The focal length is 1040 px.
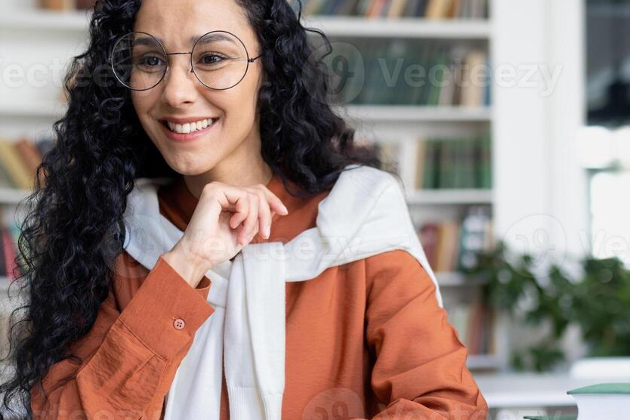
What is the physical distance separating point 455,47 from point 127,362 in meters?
3.51

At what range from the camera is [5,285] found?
4.12 m

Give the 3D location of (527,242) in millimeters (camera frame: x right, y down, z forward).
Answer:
(914, 137, 4413)

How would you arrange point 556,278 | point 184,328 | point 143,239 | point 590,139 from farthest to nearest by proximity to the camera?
1. point 590,139
2. point 556,278
3. point 143,239
4. point 184,328

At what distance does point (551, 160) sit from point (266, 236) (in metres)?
3.32

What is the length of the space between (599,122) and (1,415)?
450 cm

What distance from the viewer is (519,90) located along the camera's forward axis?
4.56 metres

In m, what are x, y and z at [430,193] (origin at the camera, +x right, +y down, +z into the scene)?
(0.49, -0.07, 4.37)

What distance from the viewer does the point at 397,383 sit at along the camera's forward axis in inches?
51.9

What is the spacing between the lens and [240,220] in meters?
1.37

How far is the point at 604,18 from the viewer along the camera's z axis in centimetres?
543

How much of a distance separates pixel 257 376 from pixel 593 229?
4.10 metres

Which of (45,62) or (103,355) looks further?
(45,62)

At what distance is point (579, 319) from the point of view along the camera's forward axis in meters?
3.99

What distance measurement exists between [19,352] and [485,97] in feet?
10.5

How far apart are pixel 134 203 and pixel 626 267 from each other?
2.88m

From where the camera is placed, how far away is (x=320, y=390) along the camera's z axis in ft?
4.81

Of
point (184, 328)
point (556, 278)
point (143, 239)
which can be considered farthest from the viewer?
point (556, 278)

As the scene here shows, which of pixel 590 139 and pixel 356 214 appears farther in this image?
pixel 590 139

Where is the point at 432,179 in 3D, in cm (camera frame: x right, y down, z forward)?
(50, -13, 441)

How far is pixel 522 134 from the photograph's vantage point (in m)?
4.55

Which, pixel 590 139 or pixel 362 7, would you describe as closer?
pixel 362 7

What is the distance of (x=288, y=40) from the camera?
168cm
